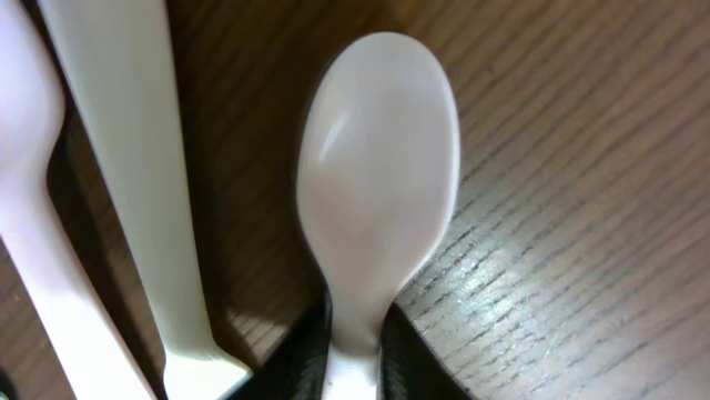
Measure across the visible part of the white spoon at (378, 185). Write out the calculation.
Physical span ≈ 7.9 cm
Endpoints: (378, 33), (378, 377)
Apparent span = 377 - 33 = 344 px
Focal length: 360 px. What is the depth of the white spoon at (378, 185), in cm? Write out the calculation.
Depth = focal length × physical span / apparent span = 360 × 7.9 / 344 = 8.3 cm
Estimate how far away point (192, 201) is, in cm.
8.4
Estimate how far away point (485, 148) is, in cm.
8.0
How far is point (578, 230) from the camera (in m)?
0.088
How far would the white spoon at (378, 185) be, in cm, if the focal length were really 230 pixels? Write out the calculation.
Depth = focal length × physical span / apparent span = 230 × 7.9 / 344 = 5.3 cm
